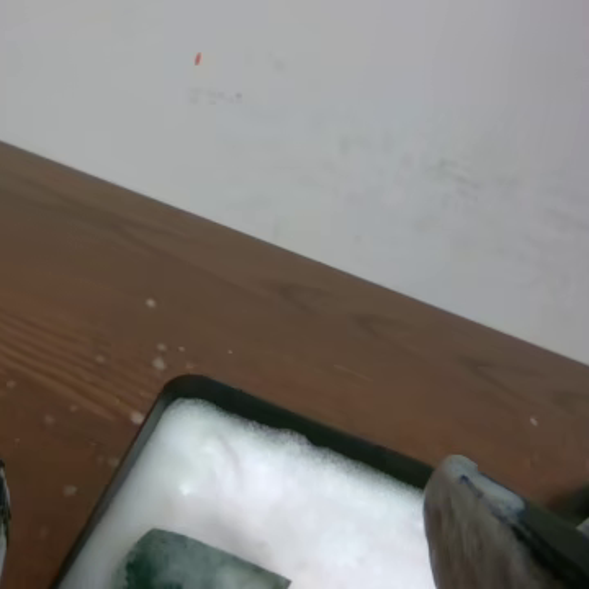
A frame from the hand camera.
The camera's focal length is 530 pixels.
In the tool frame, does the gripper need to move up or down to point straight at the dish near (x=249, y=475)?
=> down
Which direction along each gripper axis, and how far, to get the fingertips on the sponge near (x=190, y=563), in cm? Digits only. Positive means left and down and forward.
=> (1.2, 12.8, 8.0)
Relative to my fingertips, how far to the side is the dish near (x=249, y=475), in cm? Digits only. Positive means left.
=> -1.6
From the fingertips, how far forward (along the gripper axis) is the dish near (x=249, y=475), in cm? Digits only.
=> 14.1
